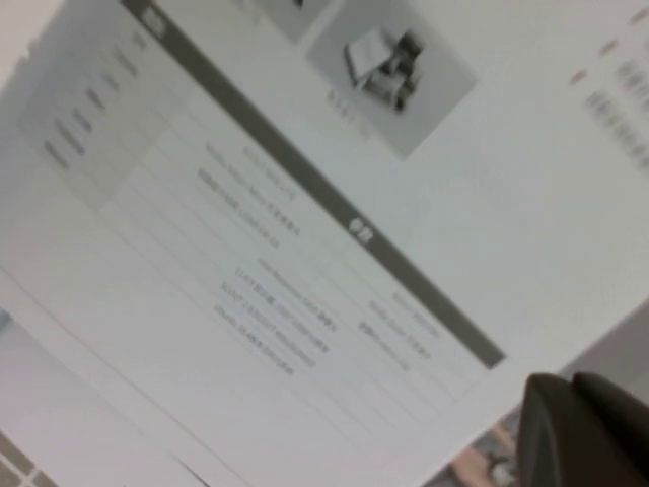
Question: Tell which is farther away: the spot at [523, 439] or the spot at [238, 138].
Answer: spot at [238, 138]

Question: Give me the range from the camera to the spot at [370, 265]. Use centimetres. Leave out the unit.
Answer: 23.0

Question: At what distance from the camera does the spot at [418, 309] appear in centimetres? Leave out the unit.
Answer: 23.0

